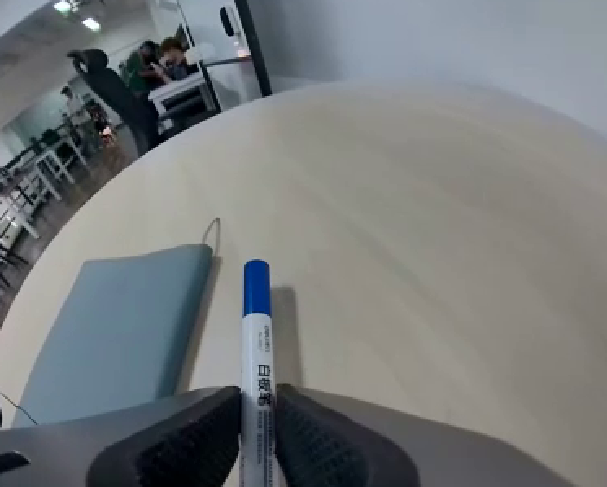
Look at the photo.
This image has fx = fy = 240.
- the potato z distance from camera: no potato in this image
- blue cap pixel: <256, 289>
